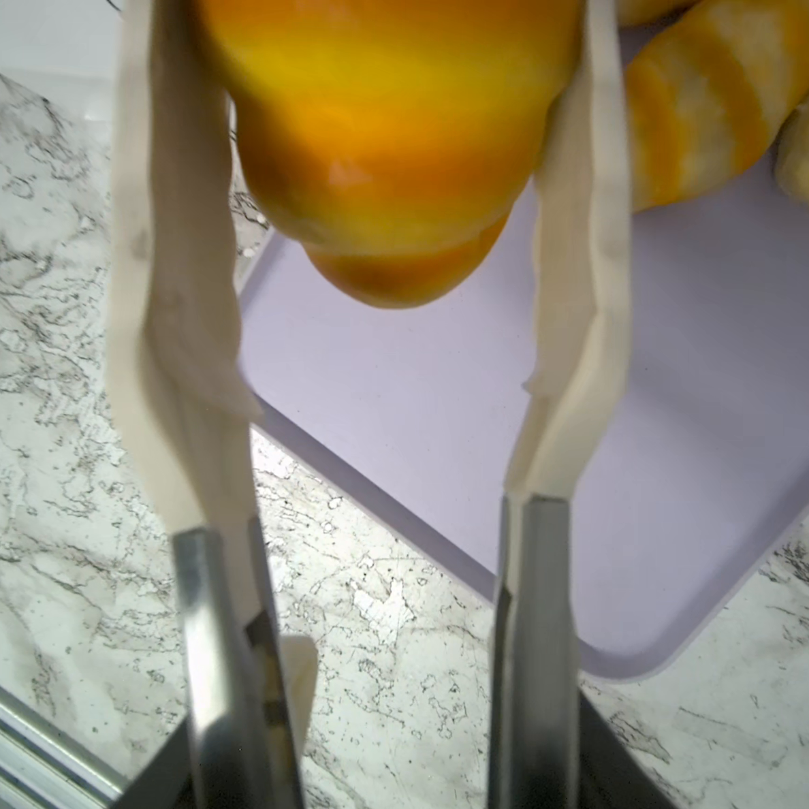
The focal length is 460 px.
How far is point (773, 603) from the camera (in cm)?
22.6
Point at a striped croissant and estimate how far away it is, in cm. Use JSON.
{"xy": [722, 75], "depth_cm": 16.4}
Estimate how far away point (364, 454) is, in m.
0.233
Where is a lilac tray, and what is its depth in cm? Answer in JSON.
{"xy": [799, 316], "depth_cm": 20.3}
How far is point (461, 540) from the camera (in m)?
0.234
